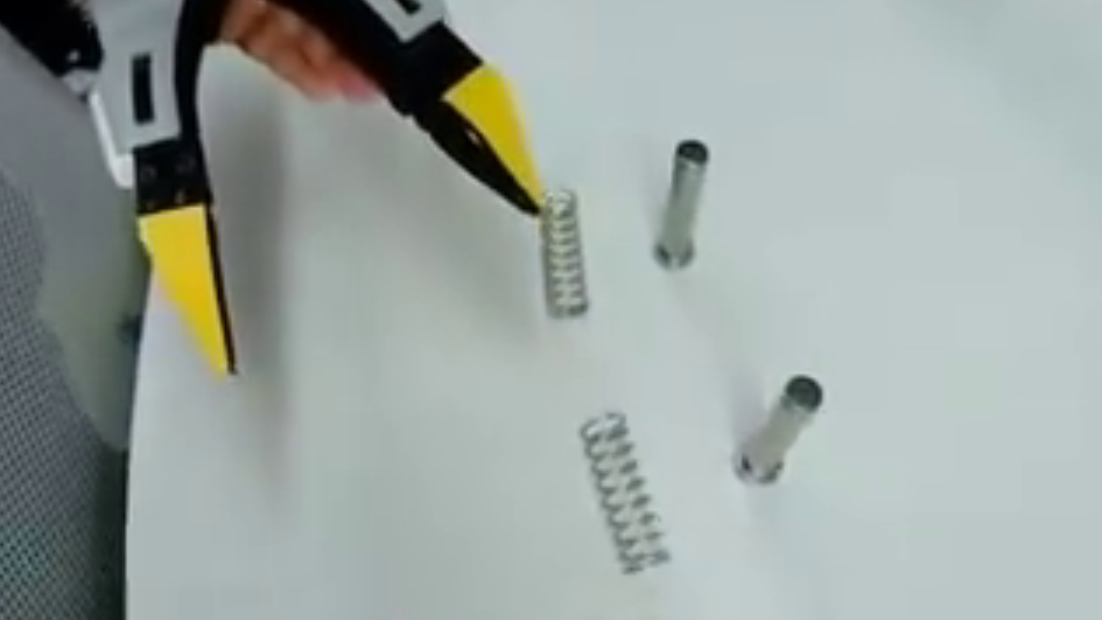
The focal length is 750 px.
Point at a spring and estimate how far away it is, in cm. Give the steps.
Location: (627, 502)
Edges: (597, 417), (648, 566)
Size in pixels = √((648 - 597)² + (566 - 417)²) = 157 px
Physical size ≈ 5.7 cm
Depth = focal length · physical size / size in pixels = 750 · 5.7 / 157 = 27.2 cm
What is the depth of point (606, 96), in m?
0.356
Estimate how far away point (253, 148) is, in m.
0.335
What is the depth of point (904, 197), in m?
0.334
